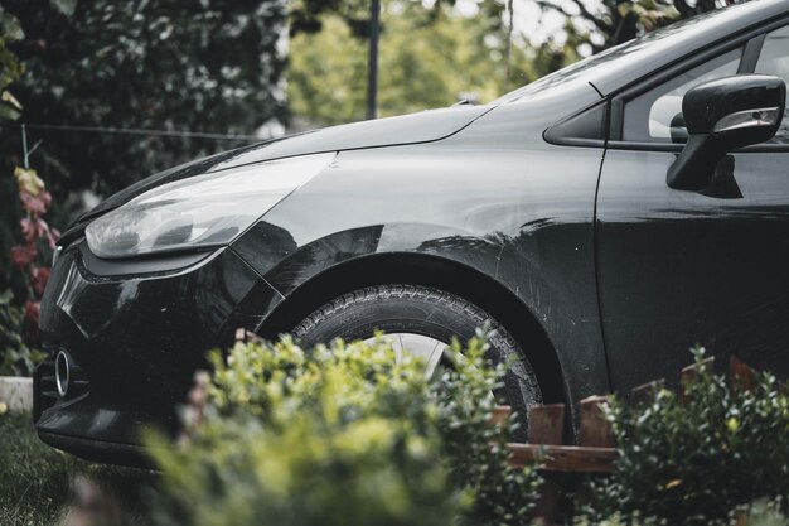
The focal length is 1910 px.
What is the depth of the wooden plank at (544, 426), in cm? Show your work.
Opposite edges: (547, 404), (547, 445)
Real span ≈ 8.3 cm
Apparent span = 445 − 404 = 41 px
Distance = focal length × real span / apparent span = 1910 × 8.3 / 41 = 386.7 cm
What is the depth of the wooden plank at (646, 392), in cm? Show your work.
Opposite edges: (629, 400), (664, 387)
Real span ≈ 7.7 cm
Apparent span = √((664 − 629)² + (400 − 387)²) = 37 px
Distance = focal length × real span / apparent span = 1910 × 7.7 / 37 = 397.5 cm
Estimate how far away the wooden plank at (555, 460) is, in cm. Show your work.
Opposite edges: (509, 455), (615, 460)
Real span ≈ 21.6 cm
Apparent span = √((615 − 509)² + (460 − 455)²) = 106 px
Distance = focal length × real span / apparent span = 1910 × 21.6 / 106 = 389.2 cm
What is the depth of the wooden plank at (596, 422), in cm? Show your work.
Opposite edges: (597, 395), (597, 447)
Real span ≈ 10.9 cm
Apparent span = 447 − 395 = 52 px
Distance = focal length × real span / apparent span = 1910 × 10.9 / 52 = 400.4 cm
